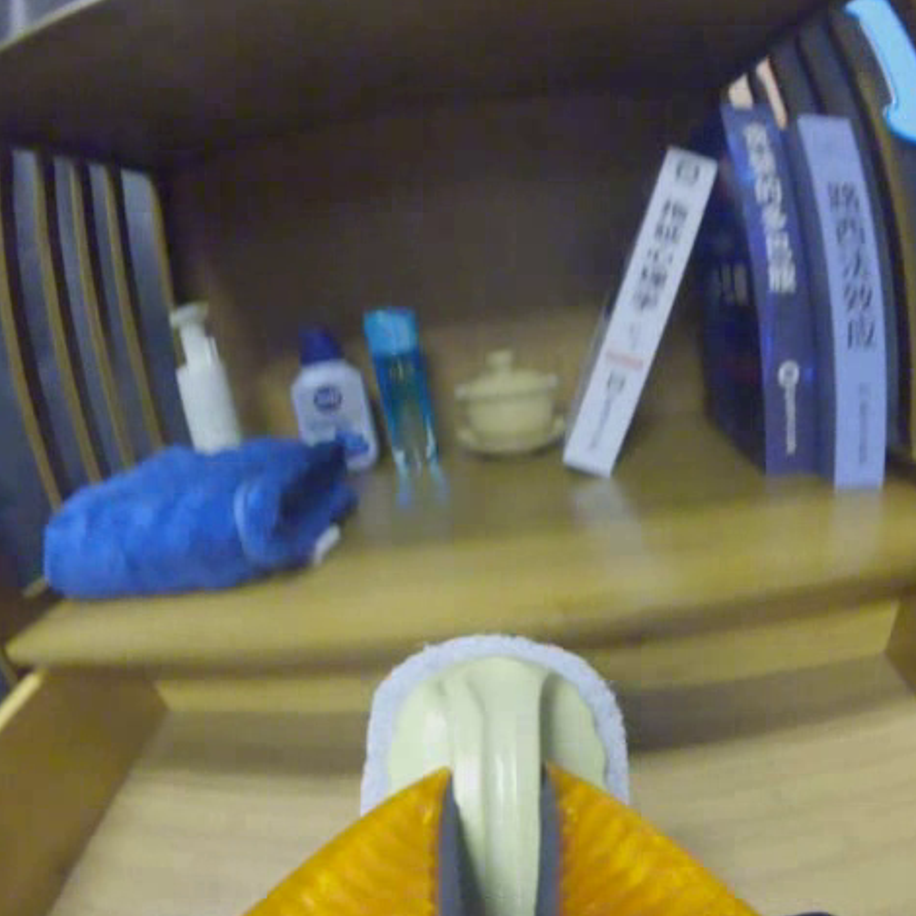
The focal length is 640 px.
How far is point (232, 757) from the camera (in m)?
0.348
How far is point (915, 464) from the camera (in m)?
0.321
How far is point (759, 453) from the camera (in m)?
0.383
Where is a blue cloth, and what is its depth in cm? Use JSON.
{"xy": [193, 519], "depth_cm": 30.0}
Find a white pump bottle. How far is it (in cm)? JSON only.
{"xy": [203, 377], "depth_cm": 45.7}
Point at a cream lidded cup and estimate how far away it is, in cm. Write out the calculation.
Pixel: (509, 400)
Edges: (453, 403), (556, 403)
Apparent size = 556 − 453 = 103 px
Actual size ≈ 7.7 cm
Distance = focal length × actual size ÷ apparent size = 640 × 7.7 ÷ 103 = 47.8 cm
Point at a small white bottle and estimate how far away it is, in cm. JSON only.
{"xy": [334, 396], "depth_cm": 48.5}
